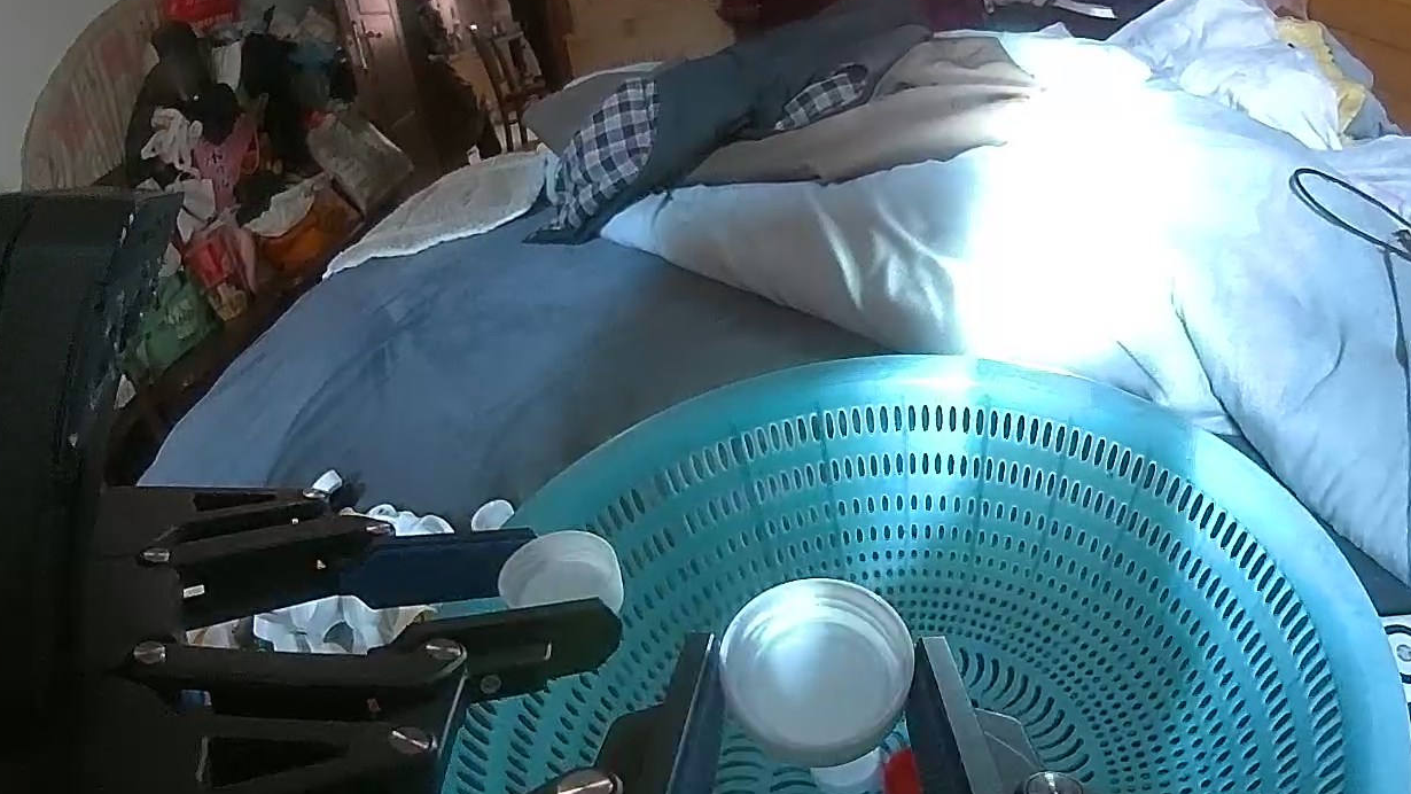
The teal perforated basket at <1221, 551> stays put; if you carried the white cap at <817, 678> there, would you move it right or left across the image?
right

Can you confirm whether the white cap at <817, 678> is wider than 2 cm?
yes

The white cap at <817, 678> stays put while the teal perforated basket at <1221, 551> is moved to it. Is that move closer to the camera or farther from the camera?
closer

